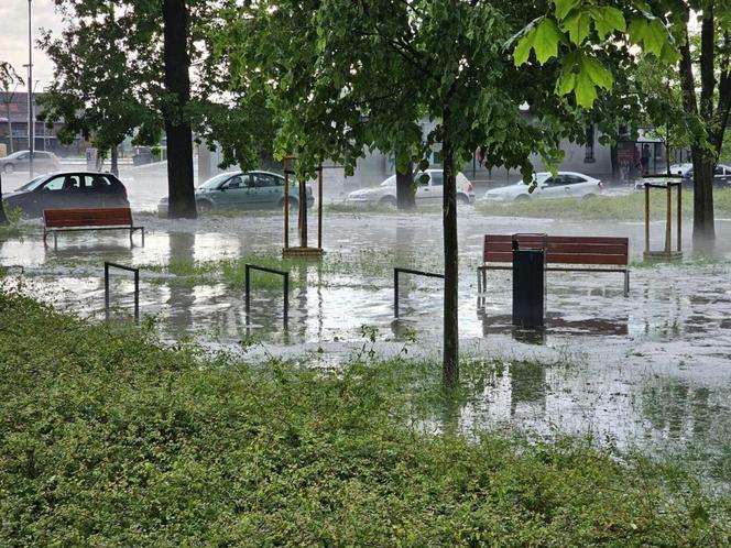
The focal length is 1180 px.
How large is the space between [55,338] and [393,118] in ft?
12.5

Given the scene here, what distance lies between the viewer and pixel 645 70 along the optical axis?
21.9 m

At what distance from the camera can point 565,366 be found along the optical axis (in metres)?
11.6

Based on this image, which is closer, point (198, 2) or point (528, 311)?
point (528, 311)

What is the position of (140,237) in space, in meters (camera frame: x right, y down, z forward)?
(-5.54, -0.91, 29.02)

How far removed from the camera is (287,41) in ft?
33.6

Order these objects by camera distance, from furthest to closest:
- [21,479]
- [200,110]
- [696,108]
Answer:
[200,110] → [696,108] → [21,479]

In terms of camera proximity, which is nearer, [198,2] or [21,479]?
[21,479]

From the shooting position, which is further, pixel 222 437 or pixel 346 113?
pixel 346 113

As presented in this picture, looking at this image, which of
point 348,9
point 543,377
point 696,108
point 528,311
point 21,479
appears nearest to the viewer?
point 21,479

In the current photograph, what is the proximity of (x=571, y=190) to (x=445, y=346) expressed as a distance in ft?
115

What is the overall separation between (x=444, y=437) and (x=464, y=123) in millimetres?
2803

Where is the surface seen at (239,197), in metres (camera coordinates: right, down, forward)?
(-4.14, -2.51, 38.78)

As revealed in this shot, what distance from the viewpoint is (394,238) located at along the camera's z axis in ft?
94.6

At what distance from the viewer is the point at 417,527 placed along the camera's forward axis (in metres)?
5.74

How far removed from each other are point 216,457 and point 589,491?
221 centimetres

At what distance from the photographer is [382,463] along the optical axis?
7.05 metres

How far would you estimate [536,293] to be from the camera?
14.2 metres

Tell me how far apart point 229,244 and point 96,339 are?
15601 mm

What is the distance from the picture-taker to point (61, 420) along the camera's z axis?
7.58 meters

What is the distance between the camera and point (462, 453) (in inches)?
286

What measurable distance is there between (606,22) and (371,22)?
5.27 m

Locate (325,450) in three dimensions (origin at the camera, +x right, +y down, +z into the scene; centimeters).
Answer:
(-24, 106, 709)
